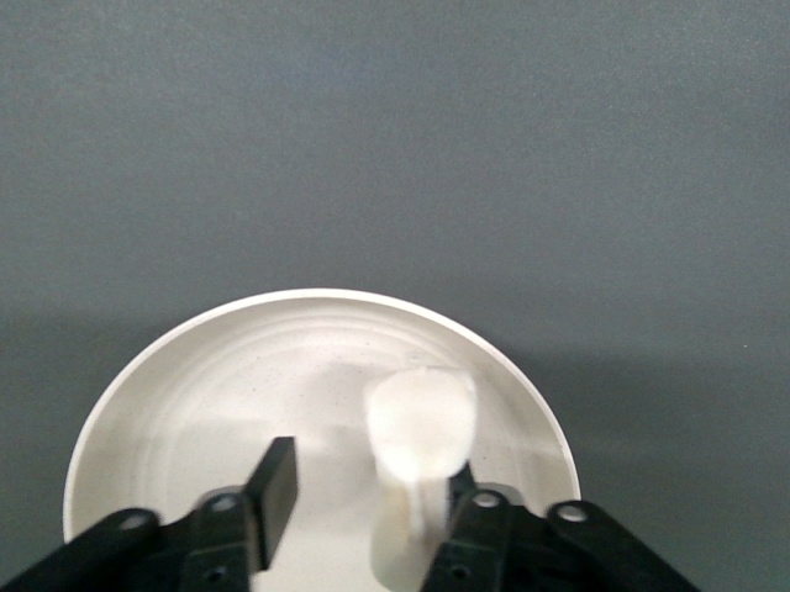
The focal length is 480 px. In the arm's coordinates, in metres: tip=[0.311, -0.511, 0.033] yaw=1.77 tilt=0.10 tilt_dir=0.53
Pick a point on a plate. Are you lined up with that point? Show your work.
Plate: at (267, 366)
Spot straight below the gripper: (368, 482)
Error right in the image ~ -0.042 m
Error up in the image ~ 0.029 m
Image right, in the arm's axes = (cos(yaw), sin(yaw)) = (cos(1.77), sin(1.77)) = (-0.198, 0.980)
Image up, in the arm's axes = (-sin(yaw), cos(yaw)) = (-0.980, -0.198)
Move = error right * image right + error up * image up = -0.042 * (-0.198, 0.980) + 0.029 * (-0.980, -0.198) = (-0.020, -0.047) m
New position = tip + move = (0.311, -0.511) + (-0.020, -0.047) = (0.291, -0.558) m
Distance to move = sqrt((-0.020)**2 + (-0.047)**2) = 0.051 m
Lined up (within 0.02 m)? 0.051 >= 0.02, so no
